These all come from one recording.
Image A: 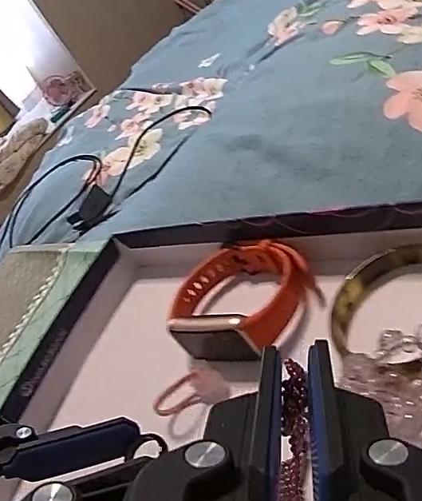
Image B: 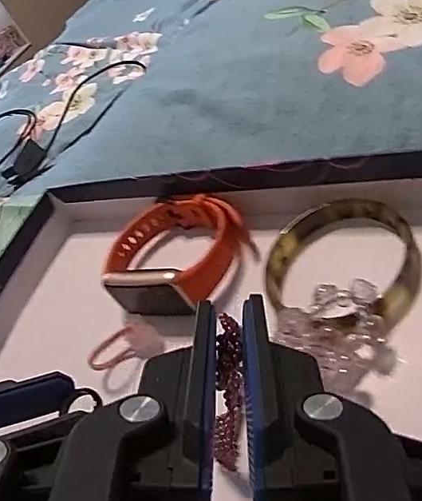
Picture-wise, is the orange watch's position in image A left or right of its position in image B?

right

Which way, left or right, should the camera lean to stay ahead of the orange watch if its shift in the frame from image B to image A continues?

right

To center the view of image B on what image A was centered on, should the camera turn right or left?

left

